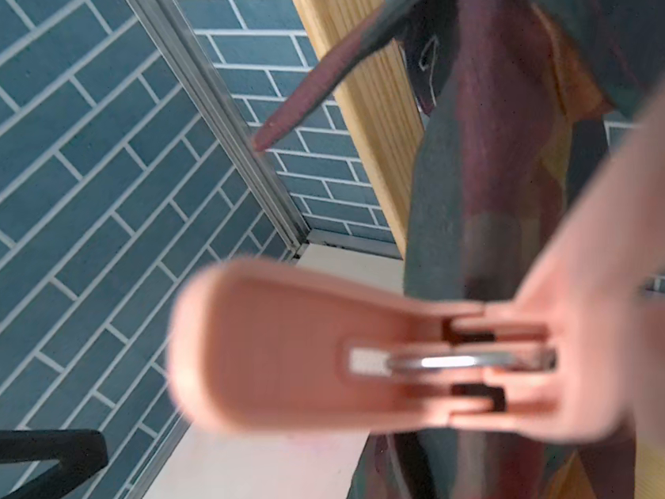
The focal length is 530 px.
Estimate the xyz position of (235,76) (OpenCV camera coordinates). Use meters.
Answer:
(-0.109, -0.197, 0.720)

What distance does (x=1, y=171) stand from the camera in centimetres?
58.5

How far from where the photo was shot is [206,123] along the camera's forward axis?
0.74m

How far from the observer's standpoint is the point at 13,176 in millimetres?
592

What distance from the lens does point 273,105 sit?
0.72 metres

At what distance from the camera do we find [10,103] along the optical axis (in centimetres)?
58.3

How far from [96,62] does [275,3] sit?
0.19m

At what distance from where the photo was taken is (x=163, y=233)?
719 mm

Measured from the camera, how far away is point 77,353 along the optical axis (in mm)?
660

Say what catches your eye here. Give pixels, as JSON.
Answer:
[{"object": "pink clothespin", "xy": [321, 359]}, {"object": "shirt", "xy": [518, 184]}]

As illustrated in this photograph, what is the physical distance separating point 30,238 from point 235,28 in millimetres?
293

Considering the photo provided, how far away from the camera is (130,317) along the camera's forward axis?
2.299 ft

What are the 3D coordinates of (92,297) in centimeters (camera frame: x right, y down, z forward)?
(-25.1, 5.2, 66.5)

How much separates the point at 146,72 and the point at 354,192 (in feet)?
0.89

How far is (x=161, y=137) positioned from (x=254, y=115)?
0.391ft

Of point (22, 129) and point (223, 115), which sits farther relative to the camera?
point (223, 115)
